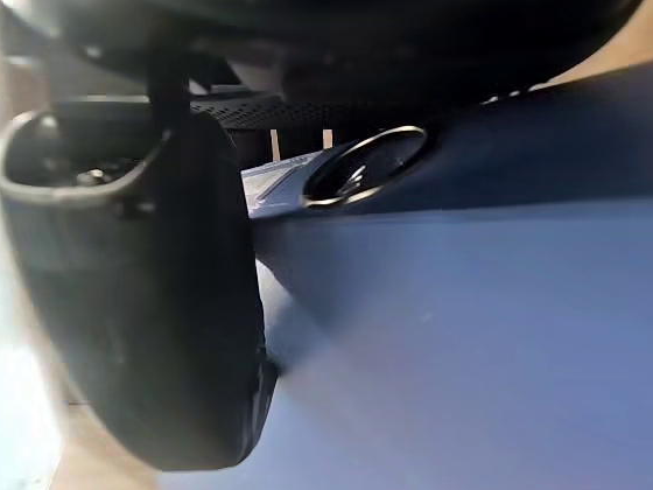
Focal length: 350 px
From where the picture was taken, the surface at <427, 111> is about 0.100 meters away.
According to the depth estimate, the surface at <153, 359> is 0.057 meters from the camera.
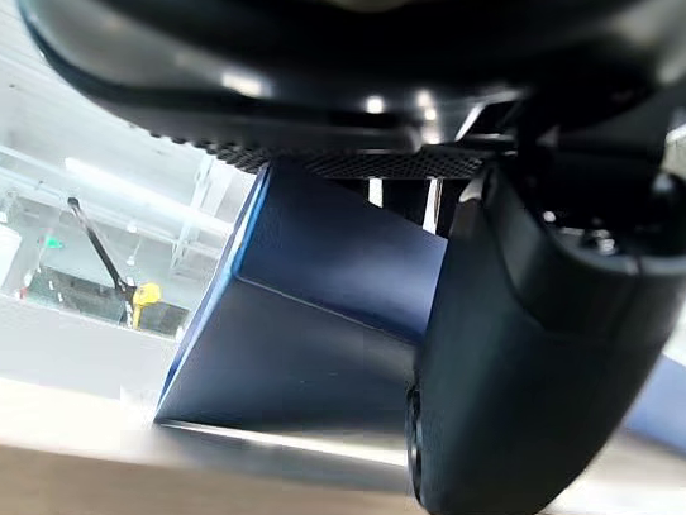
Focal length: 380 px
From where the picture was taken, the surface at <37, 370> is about 0.172 meters away.
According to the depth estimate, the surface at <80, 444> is 0.075 meters from the camera.
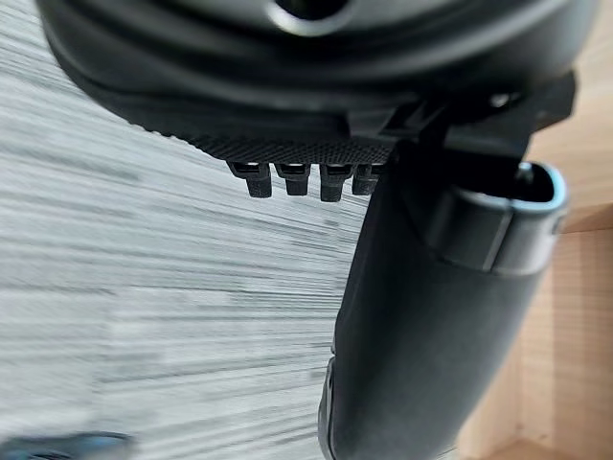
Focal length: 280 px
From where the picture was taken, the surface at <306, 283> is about 0.704 meters away.
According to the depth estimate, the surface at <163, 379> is 0.511 meters from the camera.
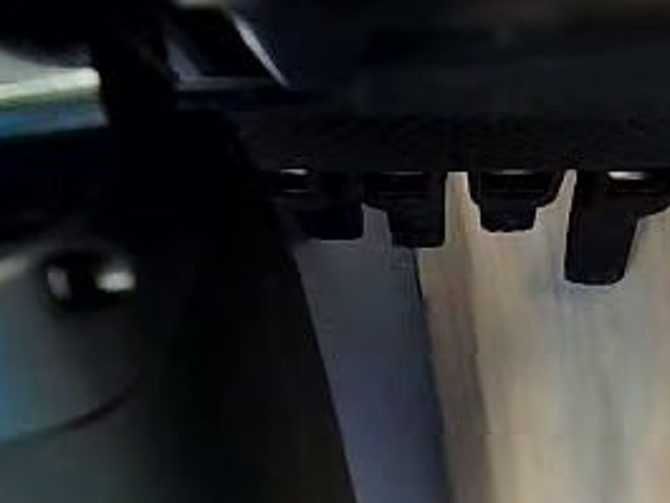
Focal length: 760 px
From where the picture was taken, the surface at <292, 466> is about 0.060 meters away.
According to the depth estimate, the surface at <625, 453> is 0.130 meters from the camera.
